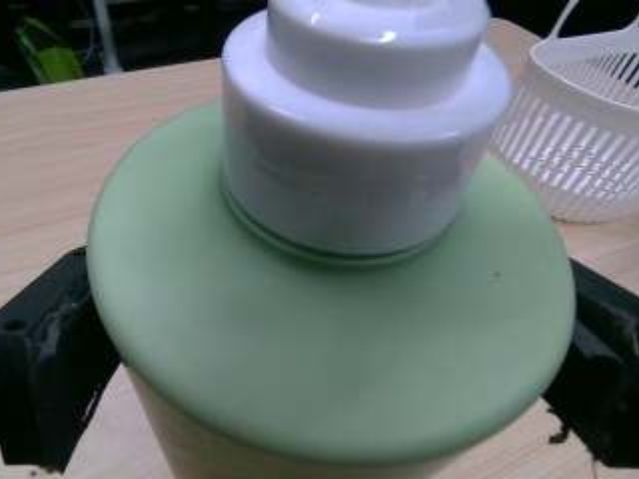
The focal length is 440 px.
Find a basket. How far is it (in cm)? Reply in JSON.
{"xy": [608, 128], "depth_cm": 27.9}
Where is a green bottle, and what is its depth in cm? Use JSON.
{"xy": [328, 300], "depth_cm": 5.6}
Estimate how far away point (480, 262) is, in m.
0.062
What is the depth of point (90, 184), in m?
0.340
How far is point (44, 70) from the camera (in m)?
1.205
